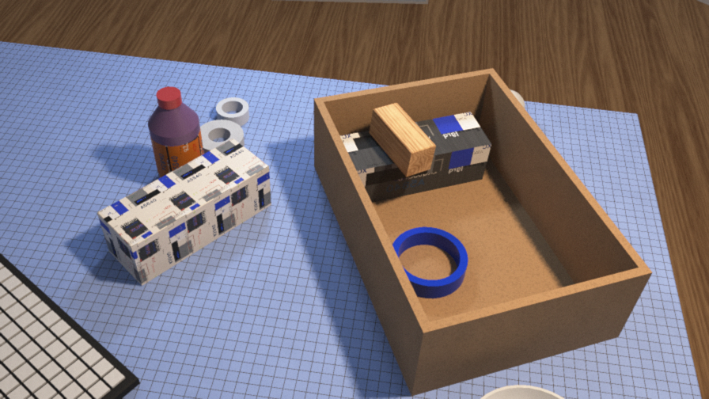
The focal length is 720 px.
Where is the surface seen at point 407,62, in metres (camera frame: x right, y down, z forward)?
(0.196, -0.504, 2.641)

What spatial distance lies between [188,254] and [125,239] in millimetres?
96

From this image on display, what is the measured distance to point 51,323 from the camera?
31.63 inches

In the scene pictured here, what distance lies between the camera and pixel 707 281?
1966 millimetres

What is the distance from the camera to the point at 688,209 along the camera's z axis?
2159 mm

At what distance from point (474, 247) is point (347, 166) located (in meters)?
0.205

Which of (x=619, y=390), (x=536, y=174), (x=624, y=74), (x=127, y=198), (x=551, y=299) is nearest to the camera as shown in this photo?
(x=551, y=299)

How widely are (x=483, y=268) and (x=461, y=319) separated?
208mm

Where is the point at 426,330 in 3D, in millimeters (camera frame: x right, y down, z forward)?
(69, 126, 693)

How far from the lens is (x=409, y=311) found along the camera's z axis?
721mm

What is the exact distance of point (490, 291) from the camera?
0.877m

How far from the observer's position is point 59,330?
2.616 ft

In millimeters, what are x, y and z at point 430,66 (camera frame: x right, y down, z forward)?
(276, -484, 2626)

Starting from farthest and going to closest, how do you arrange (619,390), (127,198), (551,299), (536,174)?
(536,174), (127,198), (619,390), (551,299)

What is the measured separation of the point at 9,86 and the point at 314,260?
0.594 meters

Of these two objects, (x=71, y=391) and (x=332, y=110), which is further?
(x=332, y=110)

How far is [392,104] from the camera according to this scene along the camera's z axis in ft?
3.101

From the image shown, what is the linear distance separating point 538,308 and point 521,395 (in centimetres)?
9.8

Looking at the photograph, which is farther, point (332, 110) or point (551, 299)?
point (332, 110)

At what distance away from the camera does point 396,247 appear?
88.9 cm

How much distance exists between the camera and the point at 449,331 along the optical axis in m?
0.704

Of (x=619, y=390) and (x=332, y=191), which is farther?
(x=332, y=191)

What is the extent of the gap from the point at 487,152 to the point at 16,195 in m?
0.635
